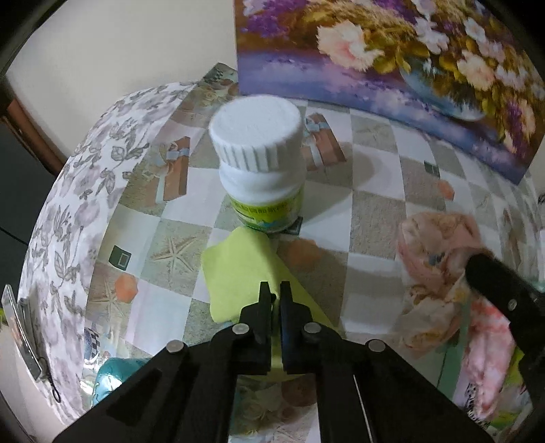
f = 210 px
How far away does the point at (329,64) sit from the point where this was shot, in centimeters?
approximately 20.1cm

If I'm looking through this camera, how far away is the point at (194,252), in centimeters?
approximately 17.9cm

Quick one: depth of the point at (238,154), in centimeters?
approximately 9.4cm

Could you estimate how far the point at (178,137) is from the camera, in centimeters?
approximately 23.1cm

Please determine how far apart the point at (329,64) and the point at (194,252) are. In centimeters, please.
approximately 28.1cm

